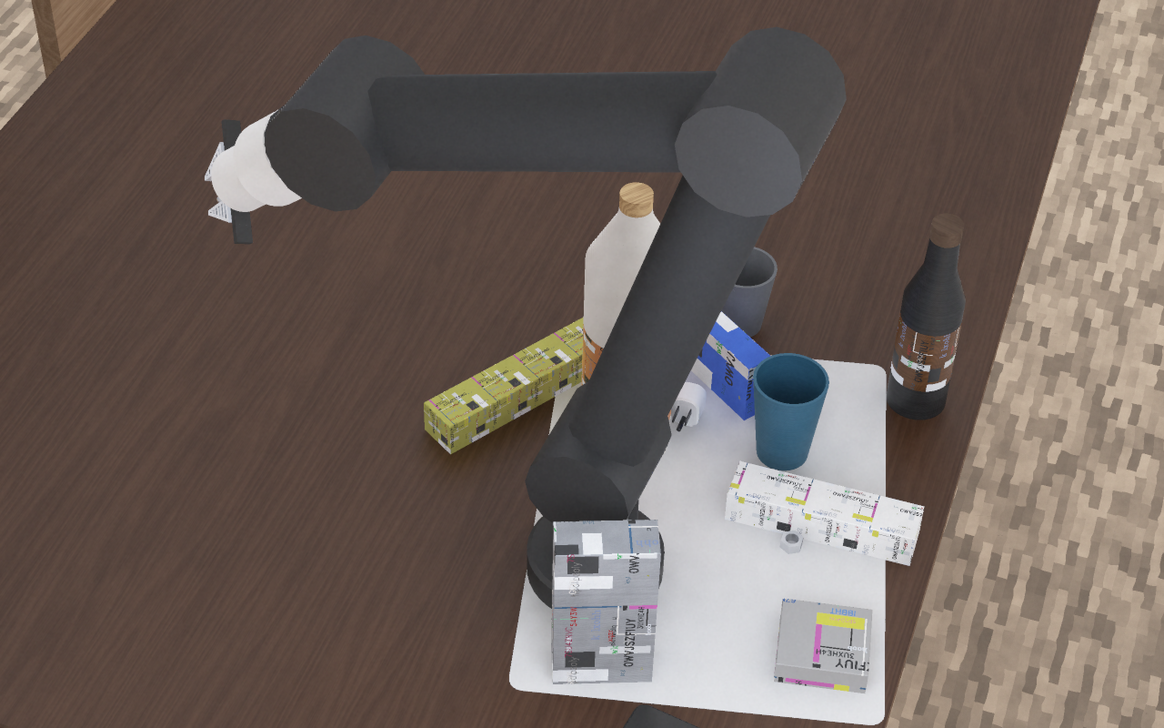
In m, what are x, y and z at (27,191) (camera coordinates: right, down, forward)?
(-0.614, -0.191, 2.341)

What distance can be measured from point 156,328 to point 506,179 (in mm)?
436

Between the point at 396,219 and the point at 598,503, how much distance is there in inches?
24.28

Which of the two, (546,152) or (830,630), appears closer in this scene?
(546,152)

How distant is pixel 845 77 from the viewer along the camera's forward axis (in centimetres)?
252.6

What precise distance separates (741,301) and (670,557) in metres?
0.309

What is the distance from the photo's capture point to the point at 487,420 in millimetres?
2073

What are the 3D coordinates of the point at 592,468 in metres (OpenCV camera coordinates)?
(0.009, 0.088, 1.787)

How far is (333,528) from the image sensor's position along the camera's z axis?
1.993m

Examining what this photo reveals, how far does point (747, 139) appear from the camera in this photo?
149.2cm

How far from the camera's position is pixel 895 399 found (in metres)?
2.112

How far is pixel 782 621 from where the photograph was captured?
1889 mm

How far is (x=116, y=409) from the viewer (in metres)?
2.101

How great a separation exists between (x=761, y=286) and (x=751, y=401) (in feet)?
0.407

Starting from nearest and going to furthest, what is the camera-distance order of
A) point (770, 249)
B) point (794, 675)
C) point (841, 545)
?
point (794, 675) → point (841, 545) → point (770, 249)

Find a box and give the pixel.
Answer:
(604,601)

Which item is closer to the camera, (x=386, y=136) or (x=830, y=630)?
(x=386, y=136)

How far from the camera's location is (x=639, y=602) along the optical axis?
1793 millimetres
